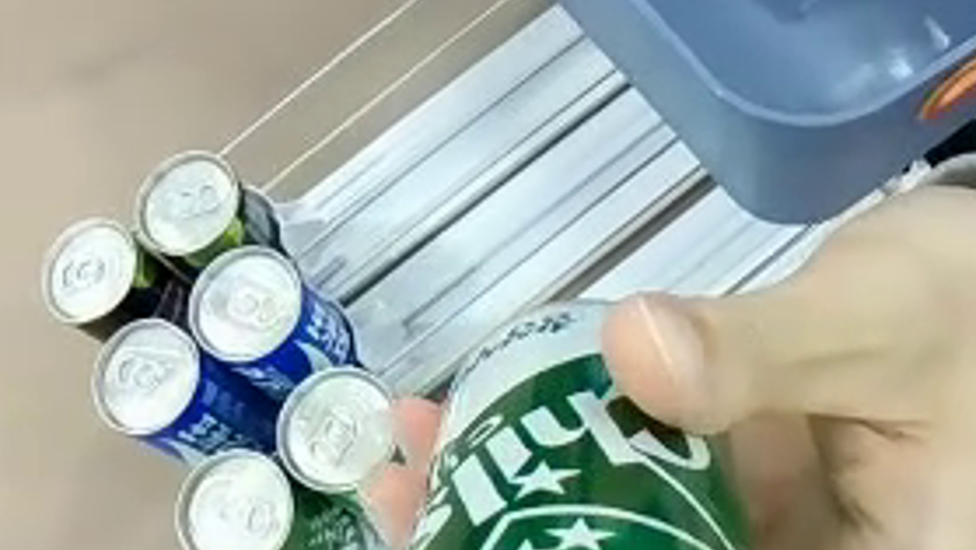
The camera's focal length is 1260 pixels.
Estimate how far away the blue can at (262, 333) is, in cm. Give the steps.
True span ~ 4.4 cm
Opposite edges: (234, 365), (305, 288)
Apparent span = sqrt((305 - 234)**2 + (365 - 288)**2) = 105 px
Depth = focal length * true span / apparent span = 1260 * 4.4 / 105 = 52.8 cm
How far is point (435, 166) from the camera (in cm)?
68.3
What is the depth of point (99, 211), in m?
0.72
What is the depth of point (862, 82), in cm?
44.7
